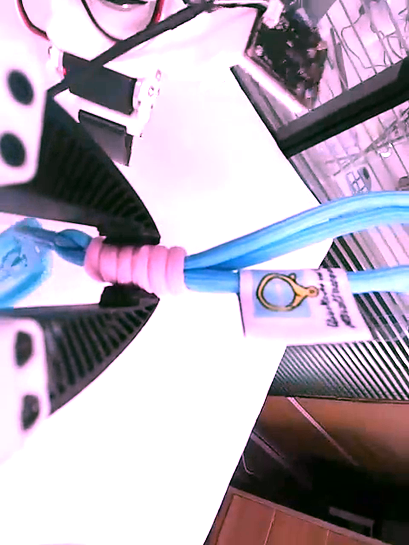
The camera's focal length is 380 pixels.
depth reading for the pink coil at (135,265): 127 mm
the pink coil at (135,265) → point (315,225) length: 62 mm
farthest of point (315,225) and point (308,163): point (308,163)
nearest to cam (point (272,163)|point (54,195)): point (54,195)
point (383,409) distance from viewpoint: 956 mm
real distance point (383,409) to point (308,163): 639 mm
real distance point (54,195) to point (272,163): 586 mm
